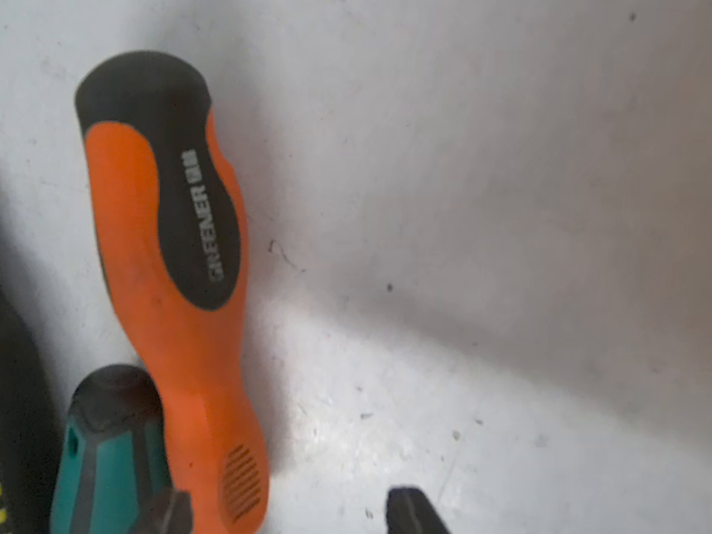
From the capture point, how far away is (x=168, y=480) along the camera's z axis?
0.416 ft

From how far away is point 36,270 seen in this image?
13.8 centimetres

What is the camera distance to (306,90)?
0.383ft

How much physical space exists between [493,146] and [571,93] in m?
0.017

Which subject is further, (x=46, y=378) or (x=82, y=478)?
(x=46, y=378)

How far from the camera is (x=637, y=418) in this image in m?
0.125

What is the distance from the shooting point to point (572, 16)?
0.351 ft

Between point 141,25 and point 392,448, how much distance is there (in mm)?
107

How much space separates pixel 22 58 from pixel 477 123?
0.108m

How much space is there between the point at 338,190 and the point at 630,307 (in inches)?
2.45

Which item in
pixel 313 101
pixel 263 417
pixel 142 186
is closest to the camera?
pixel 142 186

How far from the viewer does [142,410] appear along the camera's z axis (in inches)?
4.72

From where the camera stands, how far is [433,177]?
0.388 ft

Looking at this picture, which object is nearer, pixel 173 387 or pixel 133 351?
pixel 173 387

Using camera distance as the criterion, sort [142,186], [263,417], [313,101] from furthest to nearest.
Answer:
[263,417]
[313,101]
[142,186]

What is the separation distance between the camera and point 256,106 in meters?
0.119

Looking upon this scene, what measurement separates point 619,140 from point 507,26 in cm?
2.9

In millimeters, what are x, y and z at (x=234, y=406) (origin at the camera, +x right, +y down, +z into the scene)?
(-27, 27, 121)

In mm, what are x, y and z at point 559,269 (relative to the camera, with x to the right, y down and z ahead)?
(40, 0, 120)

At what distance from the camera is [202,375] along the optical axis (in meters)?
0.113

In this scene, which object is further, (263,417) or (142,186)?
(263,417)

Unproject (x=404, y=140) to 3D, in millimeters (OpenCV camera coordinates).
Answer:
(9, -25, 117)

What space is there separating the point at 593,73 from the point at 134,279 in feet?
0.311
